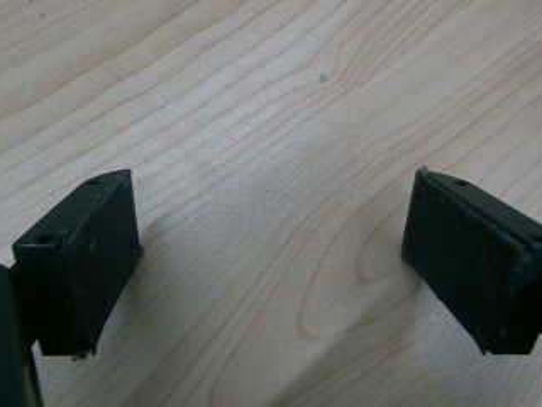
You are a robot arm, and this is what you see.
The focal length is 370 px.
Q: How far is the surface at x=532, y=72 from me, looking through this camera? In cm, please.
A: approx. 16.0 centimeters
Q: Depth estimate for the surface at x=199, y=214, please. In cm, please.
A: approx. 12.6 centimeters
Q: Report the depth value at the surface at x=212, y=109. In cm, please.
A: approx. 14.1 centimeters
Q: Please compute the straight-line distance between the surface at x=419, y=380 and the surface at x=51, y=22. In cm, please.
A: approx. 19.1 centimeters
Q: Which is further into the scene, the surface at x=468, y=80 or the surface at x=419, y=380?
A: the surface at x=468, y=80
Q: Give the depth of the surface at x=470, y=43 relative to the camera. In cm, please.
A: approx. 16.4 centimeters
